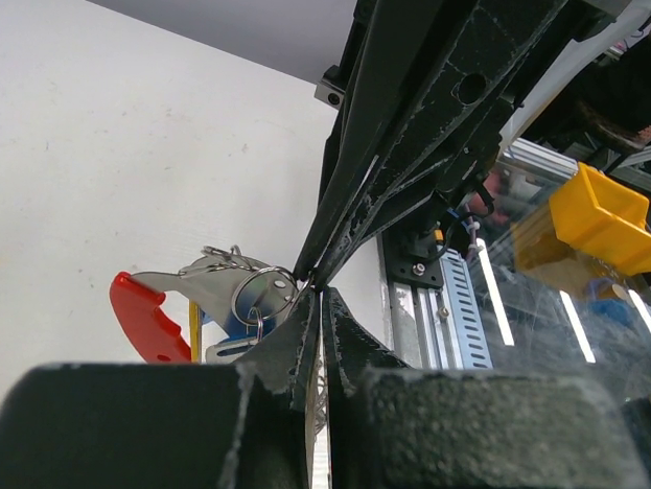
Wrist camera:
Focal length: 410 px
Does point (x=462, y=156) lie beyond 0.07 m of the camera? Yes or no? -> Yes
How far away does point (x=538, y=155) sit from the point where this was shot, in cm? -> About 80.5 cm
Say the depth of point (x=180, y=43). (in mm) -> About 569 mm
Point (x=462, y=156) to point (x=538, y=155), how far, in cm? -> About 74.9 cm
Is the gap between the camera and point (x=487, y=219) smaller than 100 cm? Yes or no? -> Yes
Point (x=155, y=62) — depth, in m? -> About 0.522 m
